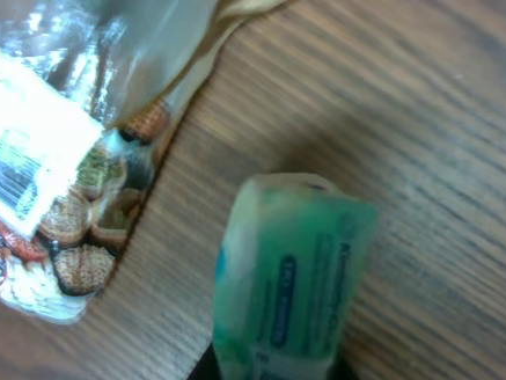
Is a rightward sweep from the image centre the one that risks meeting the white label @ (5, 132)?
no
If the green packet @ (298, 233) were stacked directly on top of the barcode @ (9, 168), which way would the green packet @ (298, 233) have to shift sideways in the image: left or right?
left
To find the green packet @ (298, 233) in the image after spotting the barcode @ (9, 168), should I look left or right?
right
